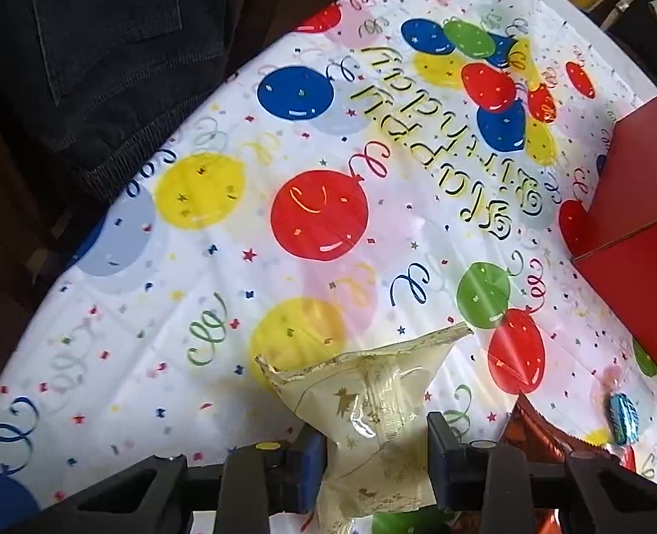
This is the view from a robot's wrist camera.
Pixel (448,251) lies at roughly 0.234 m from the camera.
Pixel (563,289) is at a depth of 0.257 m.
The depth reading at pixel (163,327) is 0.176 m.
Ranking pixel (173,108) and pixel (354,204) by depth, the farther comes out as pixel (173,108).
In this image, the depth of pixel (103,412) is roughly 0.157 m.
